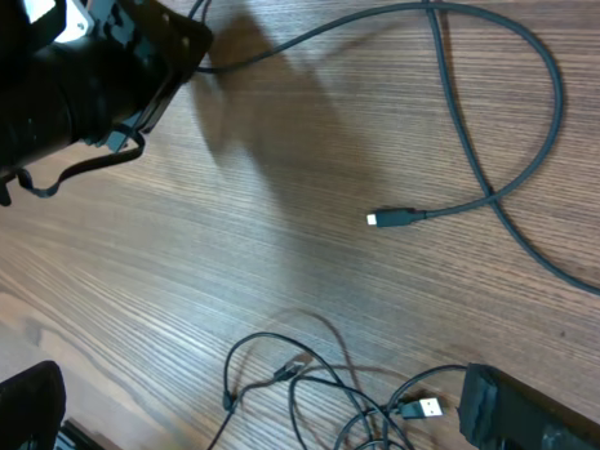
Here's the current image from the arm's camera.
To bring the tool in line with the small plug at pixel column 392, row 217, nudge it right.
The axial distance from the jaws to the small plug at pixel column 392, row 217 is 0.19 m.
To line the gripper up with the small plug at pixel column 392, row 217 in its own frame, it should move 0.08 m right and 0.04 m down.
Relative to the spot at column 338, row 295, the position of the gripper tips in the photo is lower.
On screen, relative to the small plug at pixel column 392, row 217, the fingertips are lower.
